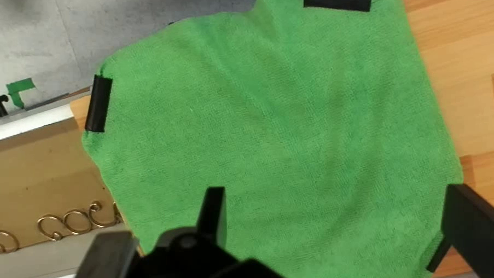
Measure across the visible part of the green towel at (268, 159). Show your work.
True size ≈ 29.4 cm
Edges: (122, 212), (435, 100)
Apparent size = √((435 - 122)² + (212 - 100)²) = 332 px
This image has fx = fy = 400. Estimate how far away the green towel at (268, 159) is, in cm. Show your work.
Depth = focal length × true size / apparent size = 400 × 29.4 / 332 = 35.4 cm
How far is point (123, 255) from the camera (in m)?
0.10
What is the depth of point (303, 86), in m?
0.32
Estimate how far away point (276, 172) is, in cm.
35.0
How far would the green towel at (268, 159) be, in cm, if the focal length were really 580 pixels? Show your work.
Depth = focal length × true size / apparent size = 580 × 29.4 / 332 = 51.4 cm
